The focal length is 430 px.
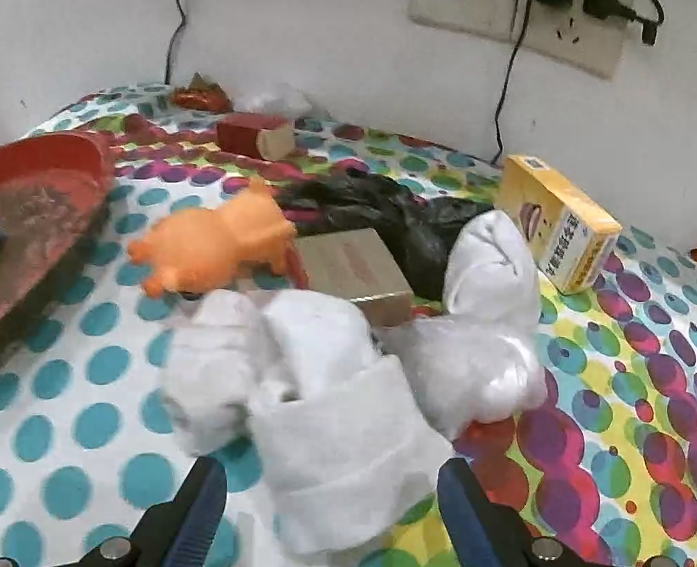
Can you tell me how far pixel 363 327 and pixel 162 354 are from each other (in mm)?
109

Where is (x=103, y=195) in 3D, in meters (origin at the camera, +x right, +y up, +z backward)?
(-0.149, 0.059, -0.229)

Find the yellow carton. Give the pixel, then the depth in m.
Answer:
(560, 223), 0.231 m

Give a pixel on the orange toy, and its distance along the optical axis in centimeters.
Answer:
(213, 247), 19.4 centimeters

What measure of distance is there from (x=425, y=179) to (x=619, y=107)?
0.179m

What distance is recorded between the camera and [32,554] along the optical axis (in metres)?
0.108

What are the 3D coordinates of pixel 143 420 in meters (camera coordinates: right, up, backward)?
(-0.089, -0.057, -0.162)

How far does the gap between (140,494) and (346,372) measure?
9.9 cm

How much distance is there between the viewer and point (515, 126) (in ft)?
1.084

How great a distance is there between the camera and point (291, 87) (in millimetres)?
389

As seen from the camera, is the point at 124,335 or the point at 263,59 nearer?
the point at 124,335

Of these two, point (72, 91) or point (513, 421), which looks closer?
point (513, 421)

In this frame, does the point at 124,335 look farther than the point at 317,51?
No

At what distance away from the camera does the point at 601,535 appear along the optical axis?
132 mm

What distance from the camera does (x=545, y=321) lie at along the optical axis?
8.77 inches

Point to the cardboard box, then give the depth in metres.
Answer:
[359, 272], 0.173 metres

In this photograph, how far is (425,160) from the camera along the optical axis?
351mm

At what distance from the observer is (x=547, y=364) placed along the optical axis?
199 millimetres

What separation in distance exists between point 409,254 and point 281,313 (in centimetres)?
11.1

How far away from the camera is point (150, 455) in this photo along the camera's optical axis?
15.0 cm
